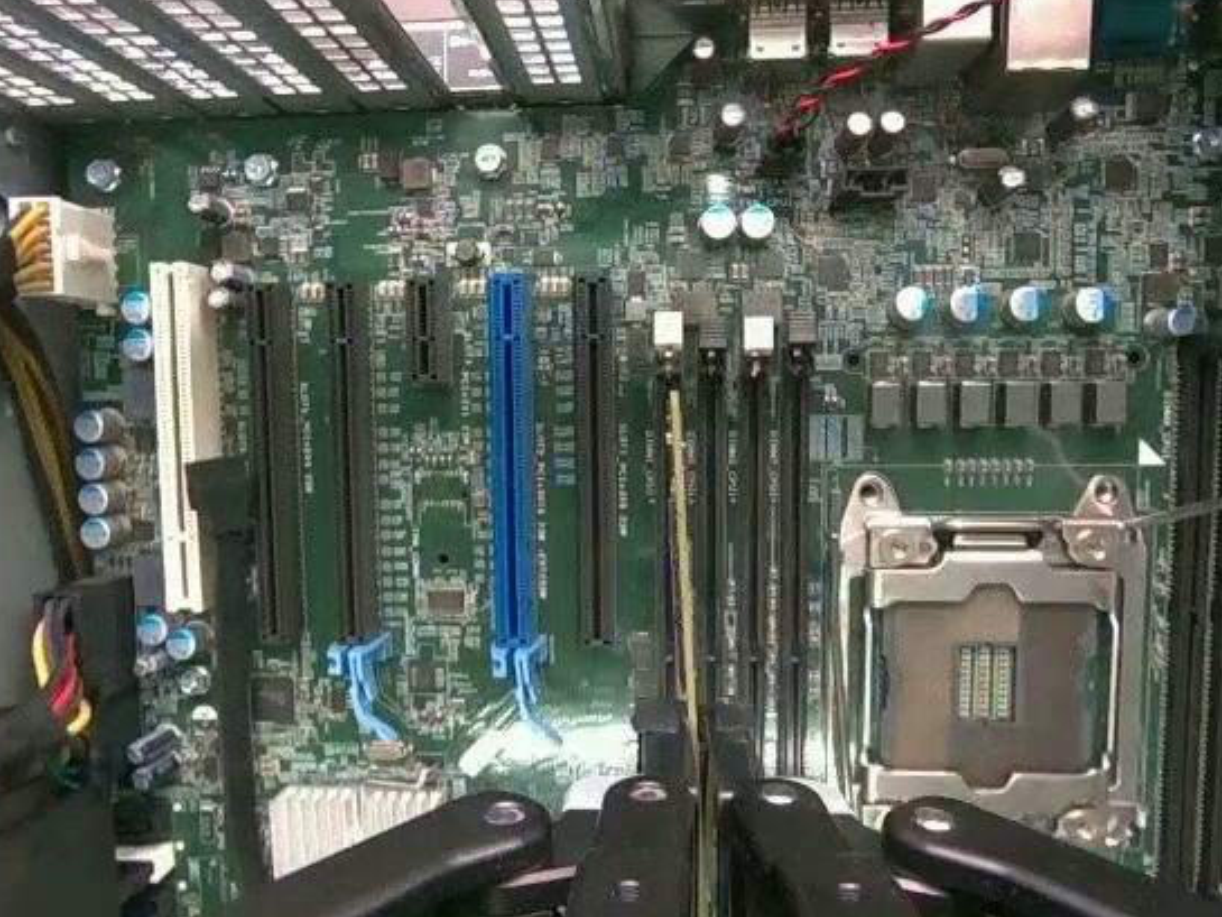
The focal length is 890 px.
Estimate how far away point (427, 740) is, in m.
0.232
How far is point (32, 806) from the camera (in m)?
0.201
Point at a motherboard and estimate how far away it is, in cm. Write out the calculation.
Pixel: (902, 328)
Endpoints: (96, 501), (1178, 452)
Span in pixels = sqrt((1178 - 96)**2 + (501 - 452)**2) = 1083 px
Actual span ~ 27.0 cm
Distance = focal length * actual span / span in pixels = 890 * 27.0 / 1083 = 22.2 cm
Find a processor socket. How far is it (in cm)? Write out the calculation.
Pixel: (992, 631)
Endpoints: (843, 654), (1141, 663)
Span in pixels = sqrt((1141 - 843)**2 + (663 - 654)**2) = 298 px
Actual span ~ 7.3 cm
Distance = focal length * actual span / span in pixels = 890 * 7.3 / 298 = 21.8 cm
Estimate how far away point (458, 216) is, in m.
0.221
